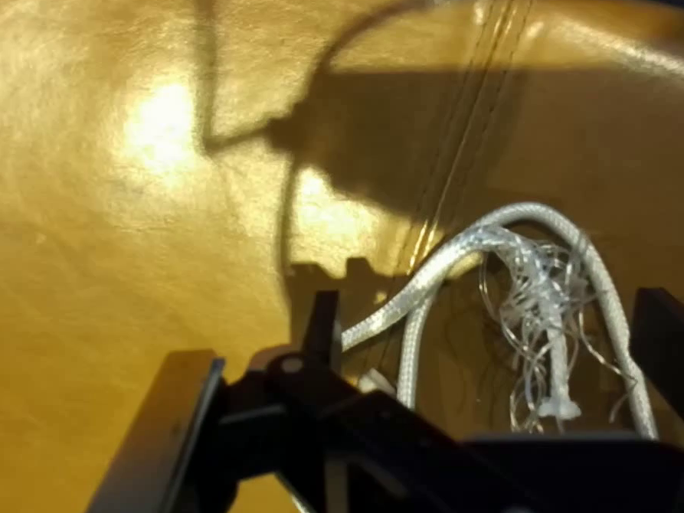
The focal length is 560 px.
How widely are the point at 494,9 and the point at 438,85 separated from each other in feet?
0.10

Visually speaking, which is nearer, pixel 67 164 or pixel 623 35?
pixel 623 35

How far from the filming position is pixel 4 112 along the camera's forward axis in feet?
0.71

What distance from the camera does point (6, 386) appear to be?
22.7 centimetres

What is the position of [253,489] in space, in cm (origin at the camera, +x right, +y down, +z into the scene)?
(-3.3, 8.8, 21.6)

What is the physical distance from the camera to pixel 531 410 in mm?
189

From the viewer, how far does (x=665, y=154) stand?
6.81 inches

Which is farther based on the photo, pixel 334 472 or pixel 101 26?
pixel 101 26

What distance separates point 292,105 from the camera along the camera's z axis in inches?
7.83

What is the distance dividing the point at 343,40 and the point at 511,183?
0.08 metres

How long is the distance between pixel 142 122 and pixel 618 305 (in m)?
0.18

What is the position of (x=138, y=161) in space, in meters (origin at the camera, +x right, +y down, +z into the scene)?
(-0.073, -0.035, 0.211)

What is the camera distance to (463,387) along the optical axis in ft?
0.64

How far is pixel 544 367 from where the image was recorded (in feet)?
0.61

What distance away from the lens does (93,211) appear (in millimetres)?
215

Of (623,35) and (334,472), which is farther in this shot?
(623,35)

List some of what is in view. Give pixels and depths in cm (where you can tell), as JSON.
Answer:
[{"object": "looped white cord", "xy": [614, 314]}, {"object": "tan leather seat", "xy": [52, 298], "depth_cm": 22.1}]

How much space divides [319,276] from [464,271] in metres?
0.05
